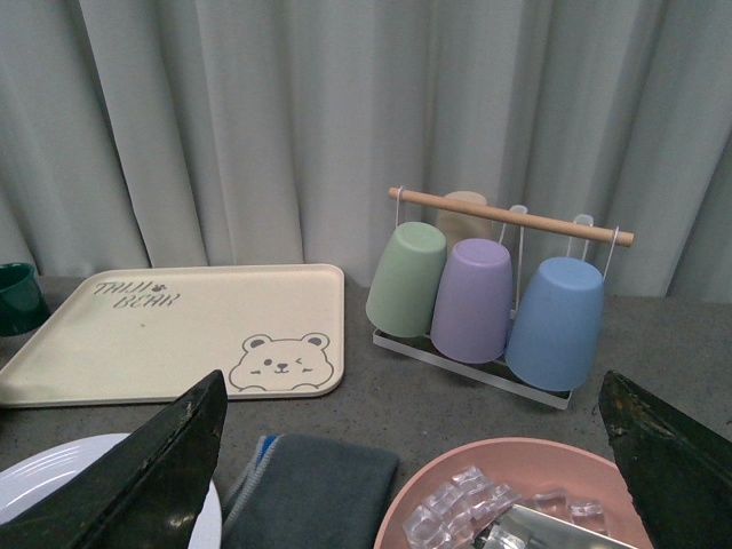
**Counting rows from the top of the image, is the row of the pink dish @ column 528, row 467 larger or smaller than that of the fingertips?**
larger

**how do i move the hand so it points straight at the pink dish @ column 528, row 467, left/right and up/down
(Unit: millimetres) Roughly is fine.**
right: 107 mm and down: 205 mm

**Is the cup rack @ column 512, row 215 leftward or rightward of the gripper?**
right

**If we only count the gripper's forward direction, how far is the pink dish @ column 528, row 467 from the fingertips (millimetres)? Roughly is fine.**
136 mm

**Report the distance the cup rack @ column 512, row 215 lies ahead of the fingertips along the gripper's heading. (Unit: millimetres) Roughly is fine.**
363 mm

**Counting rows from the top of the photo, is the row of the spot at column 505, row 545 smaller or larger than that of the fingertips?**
larger

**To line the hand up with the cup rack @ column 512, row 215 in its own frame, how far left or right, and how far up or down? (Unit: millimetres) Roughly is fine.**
right: 141 mm and down: 107 mm

